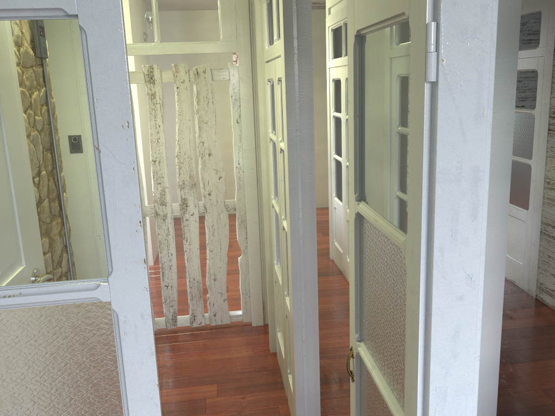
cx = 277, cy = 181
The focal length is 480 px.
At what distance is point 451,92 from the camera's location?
0.84m

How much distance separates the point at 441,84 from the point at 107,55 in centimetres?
56

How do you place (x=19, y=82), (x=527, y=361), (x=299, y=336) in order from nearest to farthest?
1. (x=19, y=82)
2. (x=299, y=336)
3. (x=527, y=361)

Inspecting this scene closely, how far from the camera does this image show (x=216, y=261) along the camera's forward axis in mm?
3846

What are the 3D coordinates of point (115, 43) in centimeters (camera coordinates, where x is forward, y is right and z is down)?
(76, -26, -22)

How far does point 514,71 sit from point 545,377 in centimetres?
216

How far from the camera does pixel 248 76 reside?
355 centimetres

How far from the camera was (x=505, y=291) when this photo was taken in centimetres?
440

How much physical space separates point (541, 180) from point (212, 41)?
2.95 metres

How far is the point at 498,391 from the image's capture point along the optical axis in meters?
3.01

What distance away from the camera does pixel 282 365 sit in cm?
315

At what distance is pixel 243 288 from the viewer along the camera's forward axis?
12.9 feet

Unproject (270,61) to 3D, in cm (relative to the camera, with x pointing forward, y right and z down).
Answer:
(297, -4, -74)

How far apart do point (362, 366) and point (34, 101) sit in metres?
1.15

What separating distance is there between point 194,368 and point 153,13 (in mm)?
2525

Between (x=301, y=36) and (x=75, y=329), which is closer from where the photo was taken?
(x=75, y=329)

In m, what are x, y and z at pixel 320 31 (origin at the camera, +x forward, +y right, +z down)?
(7.05, 0.63, -2.21)

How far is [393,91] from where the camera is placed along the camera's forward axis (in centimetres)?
105

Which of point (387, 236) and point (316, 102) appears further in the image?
point (316, 102)

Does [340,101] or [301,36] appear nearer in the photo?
[301,36]

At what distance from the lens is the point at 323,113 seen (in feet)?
23.9

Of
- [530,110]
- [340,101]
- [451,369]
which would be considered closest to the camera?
[451,369]

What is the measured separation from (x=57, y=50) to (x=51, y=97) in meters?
0.08
